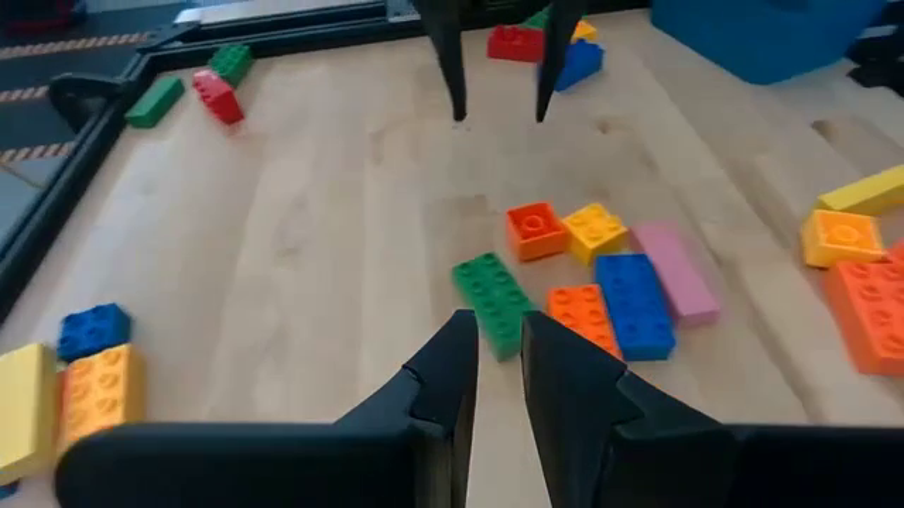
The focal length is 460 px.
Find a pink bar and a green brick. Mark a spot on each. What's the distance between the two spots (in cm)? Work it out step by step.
Pink bar: at (654, 234), depth ≈ 30.3 cm
Green brick: at (230, 62), depth ≈ 49.4 cm
Offset across the image ≈ 42.5 cm
Depth offset = 49.4 - 30.3 = 19.1 cm
Distance = √(offset across the image² + depth offset²) = √(42.5² + 19.1²) = 46.6 cm
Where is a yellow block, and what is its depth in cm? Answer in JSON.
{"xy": [26, 364], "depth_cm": 24.9}
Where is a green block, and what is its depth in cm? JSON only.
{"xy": [164, 92], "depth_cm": 47.8}
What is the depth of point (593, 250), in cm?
29.6
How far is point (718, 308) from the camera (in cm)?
26.3
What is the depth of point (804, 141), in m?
0.369
